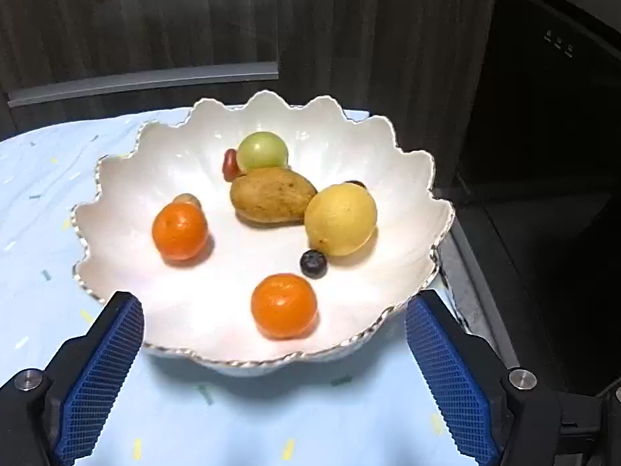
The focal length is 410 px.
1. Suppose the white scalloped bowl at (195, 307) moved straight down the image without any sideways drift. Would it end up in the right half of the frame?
No
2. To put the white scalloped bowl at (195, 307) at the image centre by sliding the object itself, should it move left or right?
Right
